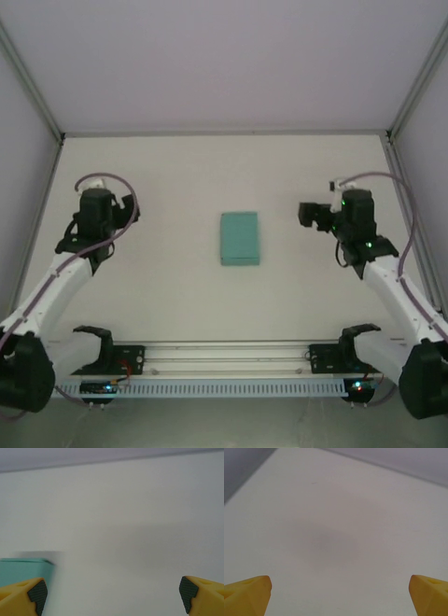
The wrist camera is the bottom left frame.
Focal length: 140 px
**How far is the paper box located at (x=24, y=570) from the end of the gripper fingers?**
23.6cm

